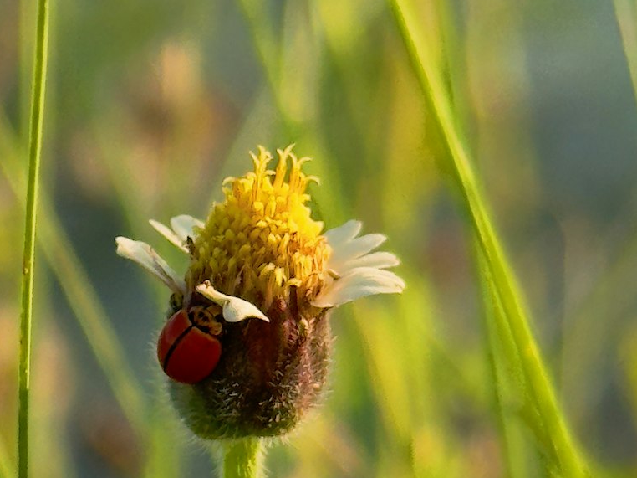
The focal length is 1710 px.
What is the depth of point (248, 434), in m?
0.101
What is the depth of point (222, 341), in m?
0.102
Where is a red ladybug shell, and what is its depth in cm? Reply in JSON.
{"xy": [186, 349], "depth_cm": 10.1}
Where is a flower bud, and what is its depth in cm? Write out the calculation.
Pixel: (257, 302)
Edge pixels: (212, 439), (304, 159)
Apparent size = sqrt((304 - 212)^2 + (439 - 159)^2) = 295 px
Physical size ≈ 1.8 cm
Distance = focal length * physical size / apparent size = 1710 * 1.8 / 295 = 10.4 cm
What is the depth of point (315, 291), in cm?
10.6
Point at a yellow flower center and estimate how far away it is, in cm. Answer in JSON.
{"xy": [262, 236], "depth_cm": 10.5}
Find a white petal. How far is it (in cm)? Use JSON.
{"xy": [359, 286], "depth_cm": 10.4}
